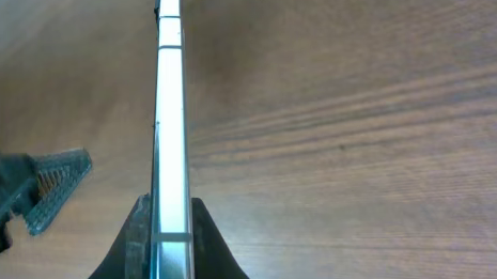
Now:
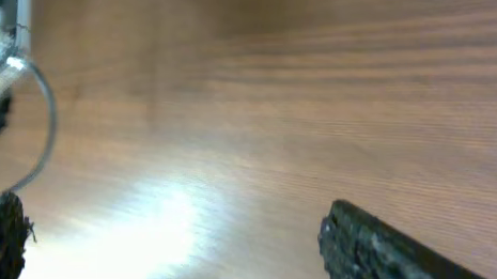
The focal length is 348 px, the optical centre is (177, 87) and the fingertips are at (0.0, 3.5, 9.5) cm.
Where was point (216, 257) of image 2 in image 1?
out of view
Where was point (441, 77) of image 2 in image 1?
[355, 144]
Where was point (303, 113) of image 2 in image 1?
[263, 186]
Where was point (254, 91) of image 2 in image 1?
[222, 172]
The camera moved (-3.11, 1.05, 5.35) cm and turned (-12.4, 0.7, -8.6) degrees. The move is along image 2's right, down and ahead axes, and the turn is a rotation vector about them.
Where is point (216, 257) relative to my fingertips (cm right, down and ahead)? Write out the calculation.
Same point in image 1: out of view, so can't triangulate
Estimated depth ≈ 31.0 cm
Right of the camera = (x - centre x) * depth / focal length = (216 - 177) * 31.0 / 348 = 3.5 cm
Down from the camera = (y - centre y) * depth / focal length = (257 - 87) * 31.0 / 348 = 15.1 cm
Offset = (right, down, depth) - fingertips = (3.5, 15.1, 31.0) - (0.0, 3.5, 9.5) = (3.5, 11.6, 21.5) cm
Would the fingertips close on that exact spot? no
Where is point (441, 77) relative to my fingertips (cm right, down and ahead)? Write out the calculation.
Same point in image 1: (355, 144)
Lens distortion: small
Corrected for the turn = (355, 144) rotated by (12.4, -0.7, 8.6) degrees = (342, 93)
Shift in x = 342 - 441 = -99 px
Pixels from centre = 342 - 177 = 165 px
Depth = (focal length * move right - pixels from centre * move ahead) / shift = (348 * (-3.11) - 165 * 5.35) / (-99) = (-1082.28 - 882.75) / (-99) = -1965.03 / (-99) = 19.8 cm
Right of the camera ≈ 15.2 cm
Down from the camera ≈ -0.6 cm
Offset = (right, down, depth) - fingertips = (15.2, -0.6, 19.8) - (0.0, 3.5, 9.5) = (15.2, -4.1, 10.3) cm
Would the fingertips close on that exact spot? no
